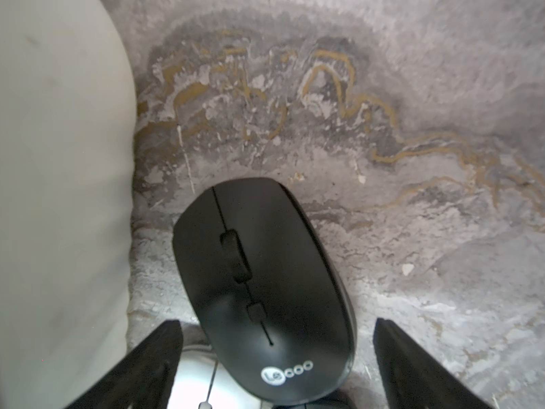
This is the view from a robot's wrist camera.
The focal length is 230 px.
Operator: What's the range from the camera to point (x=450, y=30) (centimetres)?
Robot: 7.4 cm
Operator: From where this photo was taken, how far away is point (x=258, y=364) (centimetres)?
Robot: 8.6 cm
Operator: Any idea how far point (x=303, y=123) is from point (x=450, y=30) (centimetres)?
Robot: 5.6 cm
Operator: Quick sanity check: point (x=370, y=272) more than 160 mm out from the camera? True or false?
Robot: false
